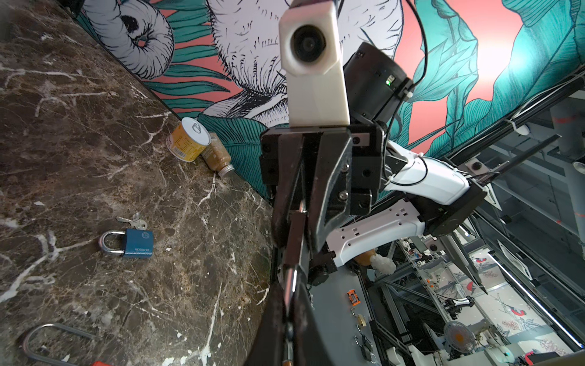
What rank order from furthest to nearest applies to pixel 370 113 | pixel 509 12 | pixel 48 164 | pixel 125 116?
pixel 509 12 → pixel 125 116 → pixel 48 164 → pixel 370 113

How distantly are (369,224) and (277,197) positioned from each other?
369mm

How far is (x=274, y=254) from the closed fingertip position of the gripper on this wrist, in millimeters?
473

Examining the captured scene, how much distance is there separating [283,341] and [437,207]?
1.384ft

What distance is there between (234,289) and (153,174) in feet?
0.837

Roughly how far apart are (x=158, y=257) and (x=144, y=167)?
166 mm

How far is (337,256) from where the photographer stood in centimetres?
42.2

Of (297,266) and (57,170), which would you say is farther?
(57,170)

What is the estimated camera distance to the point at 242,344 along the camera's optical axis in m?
0.337

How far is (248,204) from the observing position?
58.5 cm

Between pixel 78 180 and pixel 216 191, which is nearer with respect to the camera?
pixel 78 180

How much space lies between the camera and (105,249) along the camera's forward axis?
26.1 cm

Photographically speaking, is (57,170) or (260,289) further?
(260,289)

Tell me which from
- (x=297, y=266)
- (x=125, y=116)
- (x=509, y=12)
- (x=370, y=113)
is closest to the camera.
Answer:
(x=297, y=266)

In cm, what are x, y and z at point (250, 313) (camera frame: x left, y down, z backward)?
(6.6, 24.0, -38.4)

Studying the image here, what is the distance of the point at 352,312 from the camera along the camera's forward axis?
694 mm

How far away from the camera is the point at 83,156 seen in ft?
1.021

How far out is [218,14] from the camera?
0.522m

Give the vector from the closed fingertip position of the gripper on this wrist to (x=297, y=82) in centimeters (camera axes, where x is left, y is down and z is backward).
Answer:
(-0.9, -11.4, -5.3)

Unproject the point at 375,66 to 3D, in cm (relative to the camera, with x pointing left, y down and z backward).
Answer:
(-8.8, -10.1, -20.2)

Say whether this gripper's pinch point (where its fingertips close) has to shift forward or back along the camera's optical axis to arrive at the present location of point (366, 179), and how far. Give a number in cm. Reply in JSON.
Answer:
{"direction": "forward", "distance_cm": 7.2}

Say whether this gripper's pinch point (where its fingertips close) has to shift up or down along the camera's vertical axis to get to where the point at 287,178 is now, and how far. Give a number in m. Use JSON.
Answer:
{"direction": "up", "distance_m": 0.050}

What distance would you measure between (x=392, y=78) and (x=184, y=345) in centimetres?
39.3

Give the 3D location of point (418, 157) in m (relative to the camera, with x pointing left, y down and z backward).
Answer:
(-0.208, -0.027, -0.322)

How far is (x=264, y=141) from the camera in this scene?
17.0cm

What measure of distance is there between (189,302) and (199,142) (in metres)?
0.295

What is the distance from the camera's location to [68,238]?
0.806 feet
